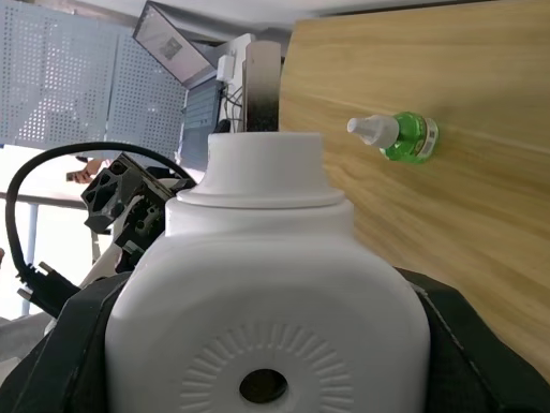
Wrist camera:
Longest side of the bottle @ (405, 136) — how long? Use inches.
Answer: It comes to about 3.1 in.
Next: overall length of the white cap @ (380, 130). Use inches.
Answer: That's around 1.6 in.
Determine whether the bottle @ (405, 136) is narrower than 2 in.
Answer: yep
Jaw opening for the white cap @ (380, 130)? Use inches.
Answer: Probably around 1.0 in.
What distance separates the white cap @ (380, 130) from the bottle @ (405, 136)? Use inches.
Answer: I'd say 1.0 in.
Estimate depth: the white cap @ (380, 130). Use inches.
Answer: I'd say 14.1 in.
